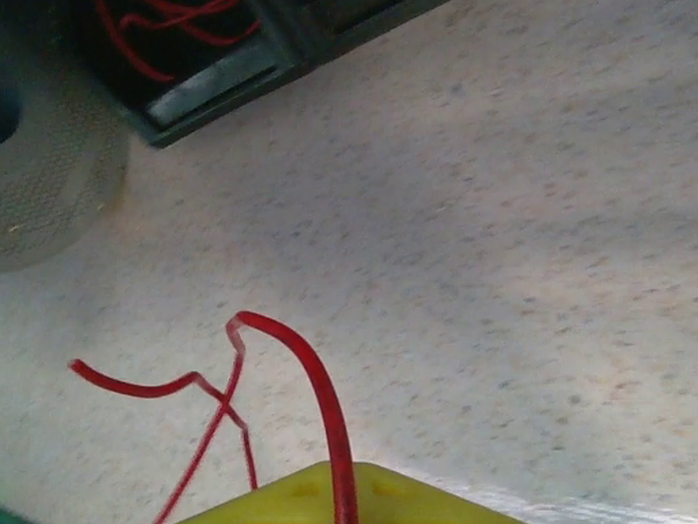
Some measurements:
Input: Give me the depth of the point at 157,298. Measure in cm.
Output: 35.6 centimeters
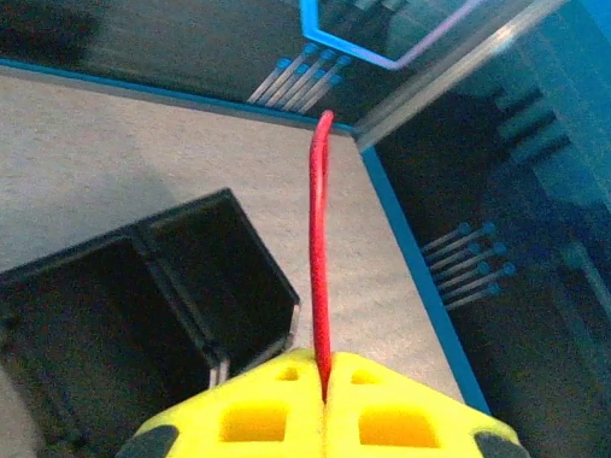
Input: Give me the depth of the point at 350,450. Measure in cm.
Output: 6.1 centimeters
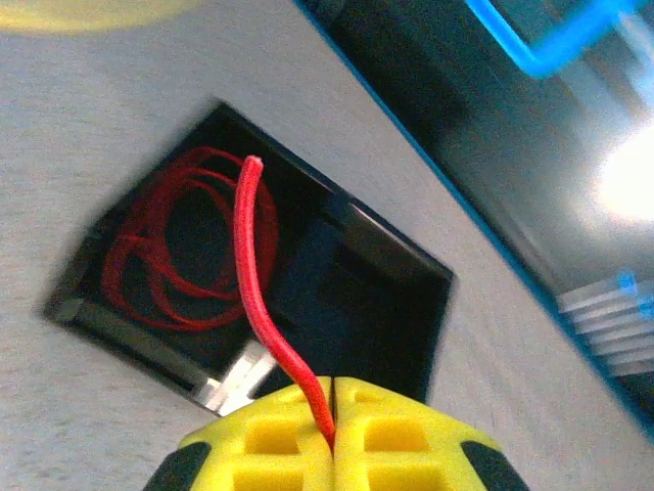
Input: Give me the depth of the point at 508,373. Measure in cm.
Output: 43.9 centimeters
